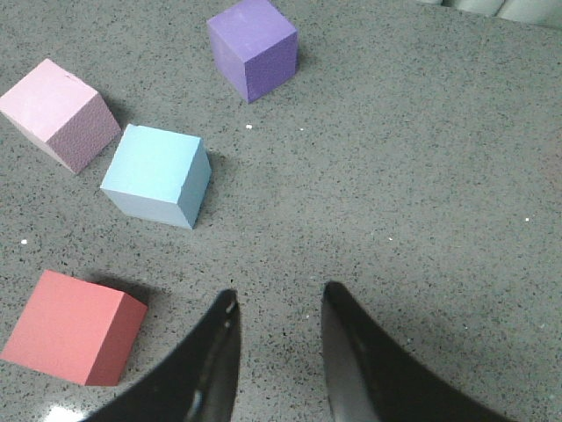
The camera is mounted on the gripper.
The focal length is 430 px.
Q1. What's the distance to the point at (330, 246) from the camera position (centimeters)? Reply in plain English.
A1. The distance between the lens and the point at (330, 246) is 37.4 cm.

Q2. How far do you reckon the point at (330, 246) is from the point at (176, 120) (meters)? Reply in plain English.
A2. The actual distance between the point at (330, 246) and the point at (176, 120) is close to 0.193 m.

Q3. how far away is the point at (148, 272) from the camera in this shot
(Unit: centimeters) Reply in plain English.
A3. The depth of the point at (148, 272) is 36.4 cm.

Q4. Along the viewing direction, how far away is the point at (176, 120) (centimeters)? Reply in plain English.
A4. The range from the camera to the point at (176, 120) is 42.3 cm.

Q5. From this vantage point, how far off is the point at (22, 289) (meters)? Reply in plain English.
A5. The point at (22, 289) lies at roughly 0.358 m from the camera.

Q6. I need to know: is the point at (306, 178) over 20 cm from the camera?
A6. yes

